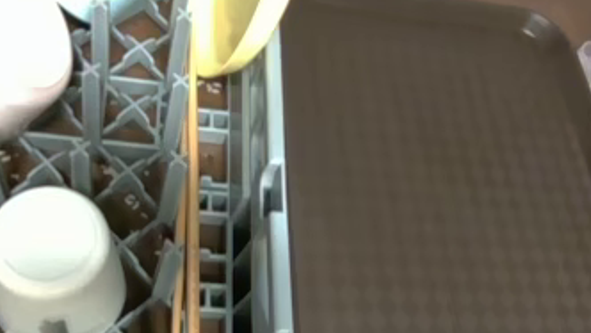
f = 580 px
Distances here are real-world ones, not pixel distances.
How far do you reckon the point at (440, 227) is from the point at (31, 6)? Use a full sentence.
The distance of the point at (440, 227) from the point at (31, 6) is about 327 millimeters.
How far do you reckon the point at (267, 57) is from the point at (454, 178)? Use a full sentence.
The distance of the point at (267, 57) from the point at (454, 178) is about 204 millimeters.
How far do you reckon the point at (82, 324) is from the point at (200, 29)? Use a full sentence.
The distance of the point at (82, 324) from the point at (200, 29) is about 212 millimeters.
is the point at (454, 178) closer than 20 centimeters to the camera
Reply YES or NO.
NO.
